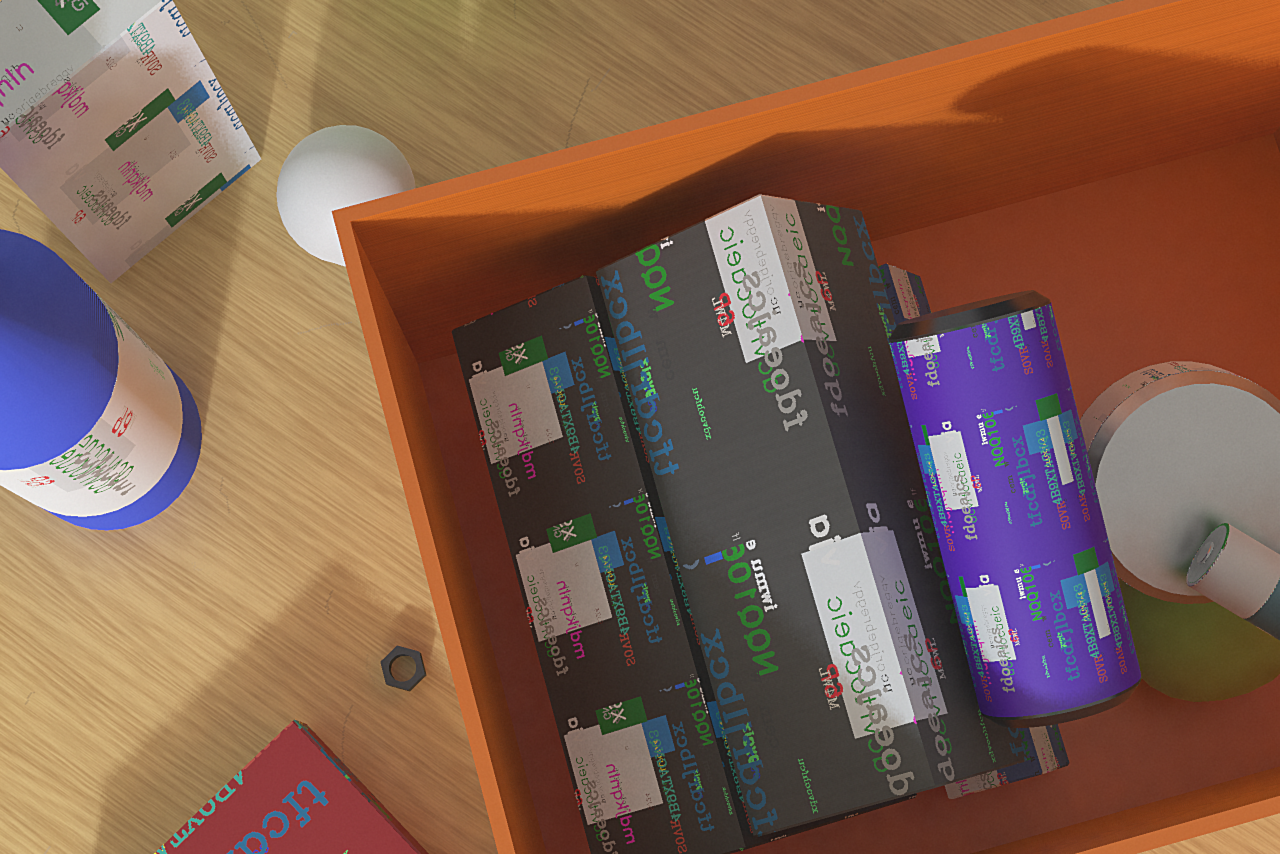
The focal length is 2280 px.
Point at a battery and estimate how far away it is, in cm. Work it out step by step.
Location: (1239, 577)
Edge pixels: (1229, 610), (1267, 547)
Apparent size = sqrt((1267 - 1229)^2 + (610 - 547)^2) = 74 px
Physical size: about 2.6 cm
Distance from the camera = focal length * physical size / apparent size = 2280 * 2.6 / 74 = 80.1 cm
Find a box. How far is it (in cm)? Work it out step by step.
Location: (799, 510)
Edge pixels: (723, 211), (891, 799)
Apparent size = sqrt((891 - 723)^2 + (799 - 211)^2) = 612 px
Physical size: about 19.9 cm
Distance from the camera = focal length * physical size / apparent size = 2280 * 19.9 / 612 = 74.1 cm
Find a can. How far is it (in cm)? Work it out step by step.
Location: (1182, 469)
Edge pixels: (1180, 361), (1180, 602)
Apparent size = 602 - 361 = 241 px
Physical size: about 8.6 cm
Distance from the camera = focal length * physical size / apparent size = 2280 * 8.6 / 241 = 81.4 cm
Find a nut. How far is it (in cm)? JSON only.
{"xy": [392, 658], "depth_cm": 91.2}
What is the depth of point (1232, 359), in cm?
93.9
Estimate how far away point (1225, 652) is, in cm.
85.0
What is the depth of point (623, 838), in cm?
76.3
